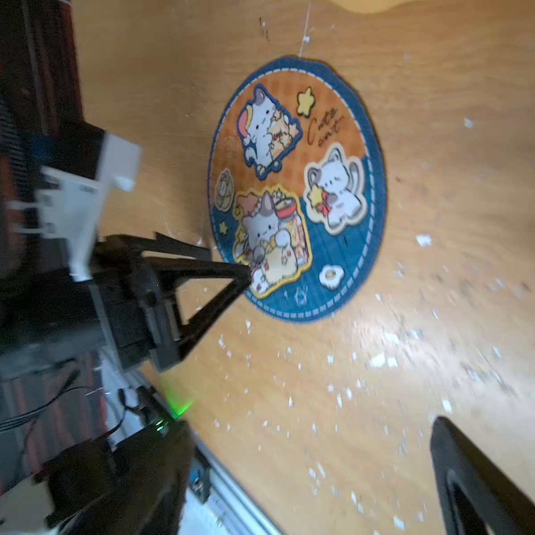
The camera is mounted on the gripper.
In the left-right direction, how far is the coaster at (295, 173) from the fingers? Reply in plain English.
My estimate is 0.6 centimetres to the left.

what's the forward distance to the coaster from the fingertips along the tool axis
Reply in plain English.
That'd be 15.4 centimetres.

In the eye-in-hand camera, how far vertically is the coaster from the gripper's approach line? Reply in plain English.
Jog 4.8 centimetres up.

